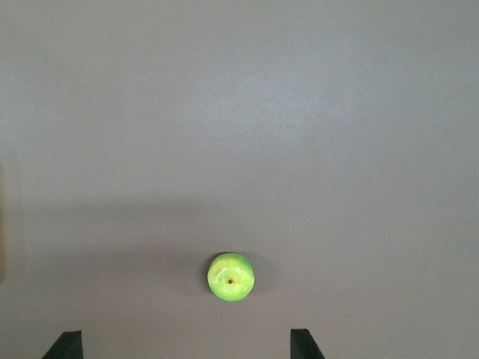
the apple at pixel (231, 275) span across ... 7.8 centimeters
